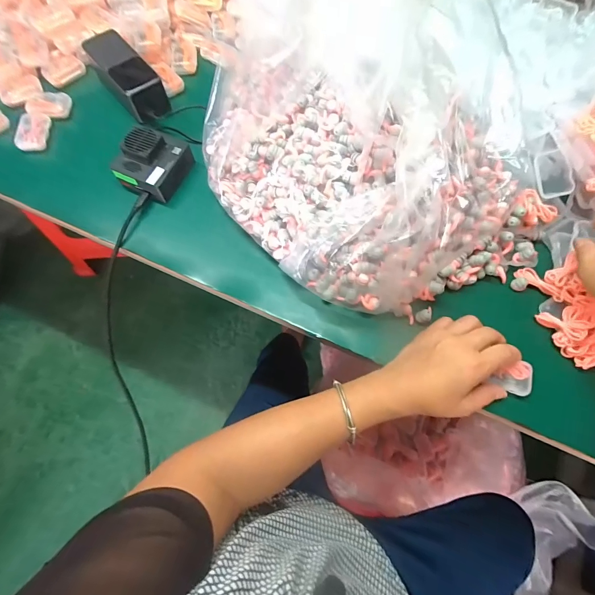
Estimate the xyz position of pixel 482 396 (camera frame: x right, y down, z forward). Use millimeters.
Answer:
(184, 98, 338)

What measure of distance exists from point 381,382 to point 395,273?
115 mm

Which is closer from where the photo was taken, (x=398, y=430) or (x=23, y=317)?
(x=398, y=430)

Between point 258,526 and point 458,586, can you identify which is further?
point 458,586

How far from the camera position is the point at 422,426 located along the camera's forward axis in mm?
794

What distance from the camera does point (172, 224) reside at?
1.373 ft

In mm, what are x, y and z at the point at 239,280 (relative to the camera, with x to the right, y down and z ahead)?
(-68, -20, 397)

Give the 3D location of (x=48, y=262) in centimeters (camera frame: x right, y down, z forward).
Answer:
(-78.1, -11.0, 106.5)

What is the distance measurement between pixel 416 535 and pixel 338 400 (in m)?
0.335

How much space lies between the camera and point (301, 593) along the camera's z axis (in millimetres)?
247

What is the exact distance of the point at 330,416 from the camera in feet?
1.033

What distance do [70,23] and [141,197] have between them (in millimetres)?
286

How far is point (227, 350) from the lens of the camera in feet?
3.535

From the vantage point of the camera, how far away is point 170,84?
485 millimetres

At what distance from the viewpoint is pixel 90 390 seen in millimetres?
1071

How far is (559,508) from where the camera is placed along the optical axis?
77.6cm

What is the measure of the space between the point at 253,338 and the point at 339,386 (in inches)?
30.60

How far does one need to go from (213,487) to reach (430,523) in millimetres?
411

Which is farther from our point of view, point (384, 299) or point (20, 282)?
point (20, 282)

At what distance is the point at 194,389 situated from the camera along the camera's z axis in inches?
41.12

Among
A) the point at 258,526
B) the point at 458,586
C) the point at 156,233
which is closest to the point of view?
the point at 258,526

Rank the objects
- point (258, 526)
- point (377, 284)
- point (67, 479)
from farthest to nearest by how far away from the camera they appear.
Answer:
point (67, 479) → point (377, 284) → point (258, 526)

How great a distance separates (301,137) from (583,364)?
396 mm
